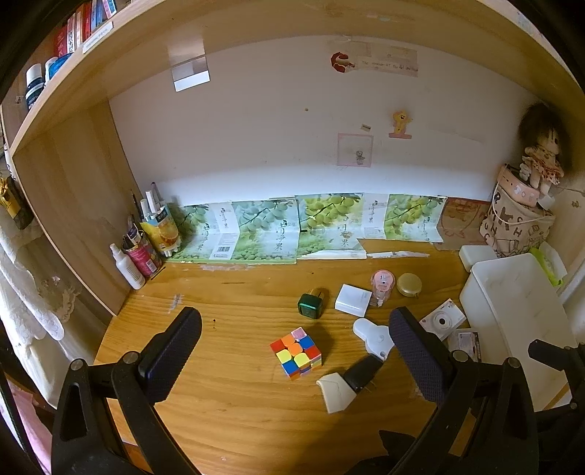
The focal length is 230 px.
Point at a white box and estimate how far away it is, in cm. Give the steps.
Pixel: (352, 300)
Endpoints: (348, 313), (357, 287)
Apparent size = √((357 - 348)² + (313 - 287)²) = 28 px
Real size ≈ 4.8 cm
Depth = focal length × real size / apparent size = 230 × 4.8 / 28 = 39.4 cm
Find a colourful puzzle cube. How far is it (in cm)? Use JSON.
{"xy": [295, 350], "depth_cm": 28.4}
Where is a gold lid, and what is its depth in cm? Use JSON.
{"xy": [409, 284], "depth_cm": 38.6}
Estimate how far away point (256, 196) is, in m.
0.499
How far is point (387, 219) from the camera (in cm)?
51.1
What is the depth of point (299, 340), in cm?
29.6
